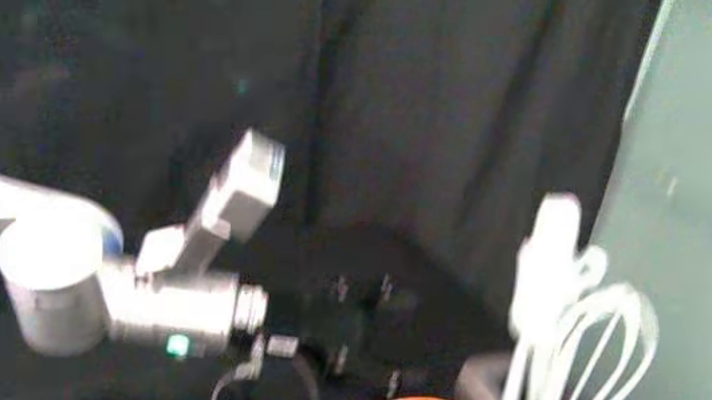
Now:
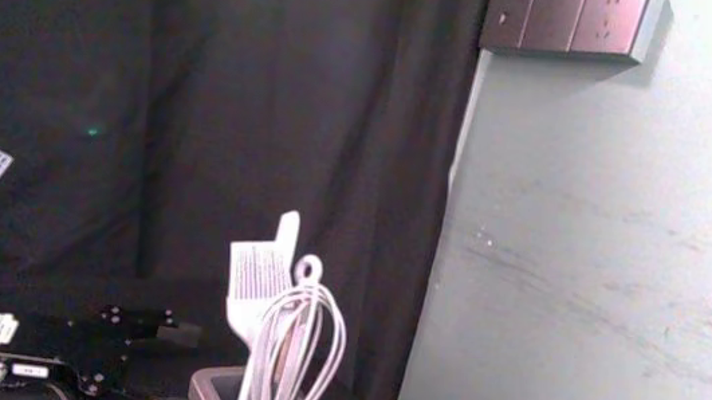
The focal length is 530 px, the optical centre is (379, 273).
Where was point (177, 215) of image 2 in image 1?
[344, 164]
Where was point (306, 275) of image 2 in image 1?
[581, 273]
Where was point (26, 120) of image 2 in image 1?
[210, 80]
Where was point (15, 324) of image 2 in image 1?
[265, 300]
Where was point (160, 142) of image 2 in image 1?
[328, 92]
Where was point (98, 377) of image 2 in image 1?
[344, 350]
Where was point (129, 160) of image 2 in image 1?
[301, 112]
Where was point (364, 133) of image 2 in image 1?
[533, 65]
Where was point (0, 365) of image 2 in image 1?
[260, 342]
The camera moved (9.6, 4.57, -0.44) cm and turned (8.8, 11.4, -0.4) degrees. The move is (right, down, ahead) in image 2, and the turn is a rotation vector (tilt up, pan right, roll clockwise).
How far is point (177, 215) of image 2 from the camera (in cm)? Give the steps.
Match in image 1: (344, 164)
Lens distortion: small
With the camera's turn undone = (344, 164) rotated by (-8.8, -11.4, 0.4) degrees = (237, 244)
Disparity in x = 237 − 177 = 60 px
Pixels from centre = 237 − 379 = -142 px
Depth = (focal length × move right − pixels from centre × move ahead) / disparity = (530 × 9.6 − (-142) × (-0.44)) / 60 = (5088 − 62.48) / 60 = 5025.52 / 60 = 83.8 cm
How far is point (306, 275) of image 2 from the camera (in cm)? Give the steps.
Match in image 1: (581, 273)
Lens distortion: small
With the camera's turn undone = (581, 273) rotated by (-8.8, -11.4, 0.4) degrees = (469, 354)
Disparity in x = 469 − 306 = 163 px
Pixels from centre = 469 − 379 = 90 px
Depth = (focal length × move right − pixels from centre × move ahead) / disparity = (530 × 9.6 − 90 × (-0.44)) / 163 = (5088 − (-39.6)) / 163 = 5127.6 / 163 = 31.5 cm
